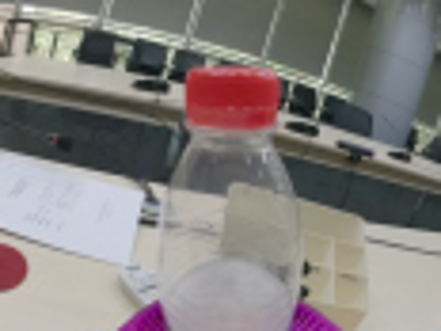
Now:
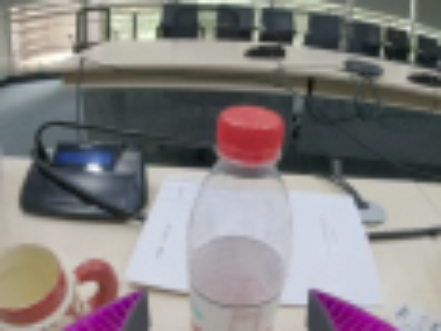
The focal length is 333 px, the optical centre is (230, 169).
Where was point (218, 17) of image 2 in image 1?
[133, 50]
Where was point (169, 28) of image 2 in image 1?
[83, 53]
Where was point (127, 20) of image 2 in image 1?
[48, 38]
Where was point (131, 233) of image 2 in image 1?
out of view
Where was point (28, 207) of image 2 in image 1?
out of view
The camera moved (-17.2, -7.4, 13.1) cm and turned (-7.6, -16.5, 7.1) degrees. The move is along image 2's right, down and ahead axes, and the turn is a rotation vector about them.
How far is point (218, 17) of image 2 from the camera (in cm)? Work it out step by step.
Same point in image 1: (133, 50)
Lens distortion: too large to triangulate
Depth by eye ≈ 399.9 cm
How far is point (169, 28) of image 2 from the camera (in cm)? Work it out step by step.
Same point in image 1: (83, 53)
Lens distortion: too large to triangulate
Depth by eye ≈ 396.0 cm
